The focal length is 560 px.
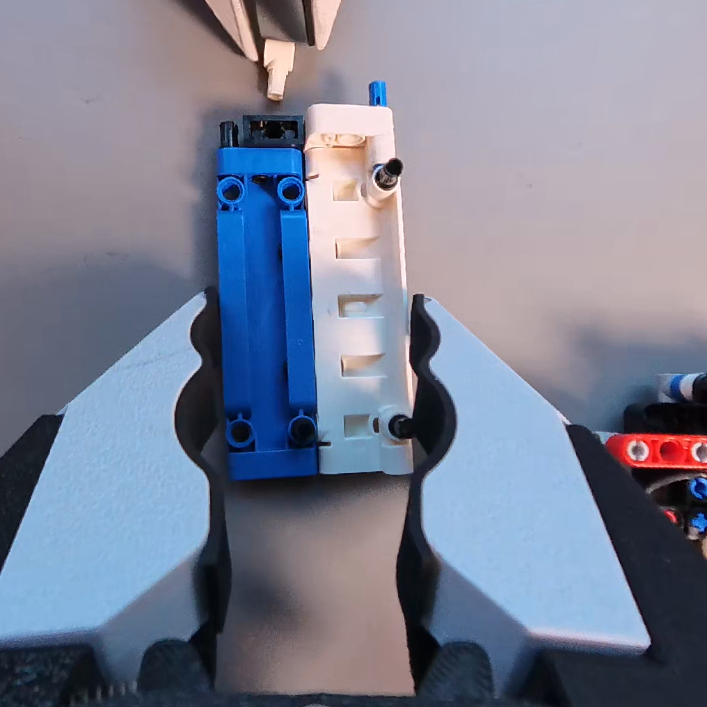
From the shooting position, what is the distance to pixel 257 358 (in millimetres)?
148

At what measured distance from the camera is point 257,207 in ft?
0.50

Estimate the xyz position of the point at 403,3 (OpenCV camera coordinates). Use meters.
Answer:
(0.014, -0.105, 0.169)

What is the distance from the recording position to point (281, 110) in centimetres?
16.1

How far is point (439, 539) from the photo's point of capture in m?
0.07

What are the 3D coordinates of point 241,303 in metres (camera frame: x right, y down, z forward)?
(-0.030, -0.013, 0.145)

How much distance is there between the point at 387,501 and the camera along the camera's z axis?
0.511ft

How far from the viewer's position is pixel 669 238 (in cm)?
17.3

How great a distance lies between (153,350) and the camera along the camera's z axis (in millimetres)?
107

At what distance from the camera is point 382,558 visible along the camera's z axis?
0.15 metres

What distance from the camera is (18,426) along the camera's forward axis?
0.14 m
